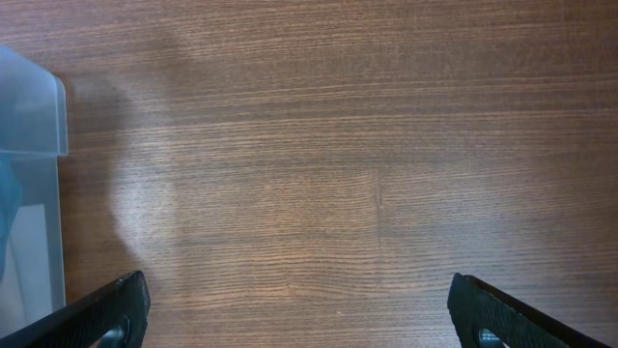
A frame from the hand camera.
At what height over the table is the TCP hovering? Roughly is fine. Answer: 160 mm.
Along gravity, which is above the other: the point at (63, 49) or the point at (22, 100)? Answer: The point at (22, 100).
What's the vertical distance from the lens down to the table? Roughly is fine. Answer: 257 mm.
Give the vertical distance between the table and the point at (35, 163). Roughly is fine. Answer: 26 mm.
